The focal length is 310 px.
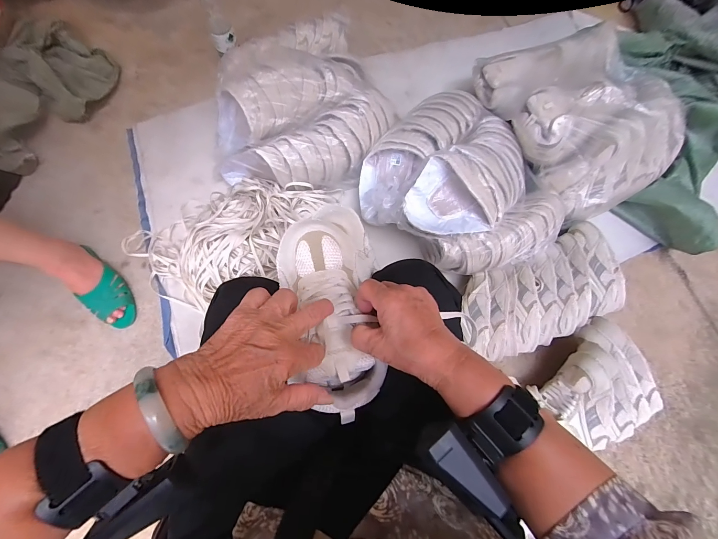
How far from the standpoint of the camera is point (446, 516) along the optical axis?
27.2cm

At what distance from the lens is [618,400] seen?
2.060 feet

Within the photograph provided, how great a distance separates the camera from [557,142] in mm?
687

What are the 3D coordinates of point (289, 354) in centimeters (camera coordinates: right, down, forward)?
(-5.6, 6.9, 25.3)

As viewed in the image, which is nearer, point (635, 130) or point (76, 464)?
point (76, 464)

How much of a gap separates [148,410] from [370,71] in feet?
3.225

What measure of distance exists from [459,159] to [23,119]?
1.098 m

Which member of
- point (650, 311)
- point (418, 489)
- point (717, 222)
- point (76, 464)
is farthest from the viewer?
point (650, 311)

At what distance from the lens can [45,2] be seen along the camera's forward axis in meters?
0.930

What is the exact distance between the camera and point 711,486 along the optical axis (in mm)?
758

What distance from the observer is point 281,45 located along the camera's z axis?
0.741 meters

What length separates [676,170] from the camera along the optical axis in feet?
2.717

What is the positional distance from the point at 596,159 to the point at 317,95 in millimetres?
654

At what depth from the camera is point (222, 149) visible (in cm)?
78.1

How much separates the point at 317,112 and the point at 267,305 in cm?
60.8

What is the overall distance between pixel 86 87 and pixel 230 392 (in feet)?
3.510

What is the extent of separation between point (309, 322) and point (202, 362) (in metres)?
0.088

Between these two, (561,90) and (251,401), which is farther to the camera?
(561,90)

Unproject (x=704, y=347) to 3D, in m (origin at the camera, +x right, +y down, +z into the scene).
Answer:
(0.924, 0.208, 0.839)

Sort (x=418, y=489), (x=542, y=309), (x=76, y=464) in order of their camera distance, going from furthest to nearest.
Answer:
(x=542, y=309)
(x=418, y=489)
(x=76, y=464)

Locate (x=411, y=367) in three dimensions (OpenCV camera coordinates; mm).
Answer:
(45, 84, 268)

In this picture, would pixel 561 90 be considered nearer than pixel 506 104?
Yes

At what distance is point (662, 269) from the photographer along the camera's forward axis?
84.8cm
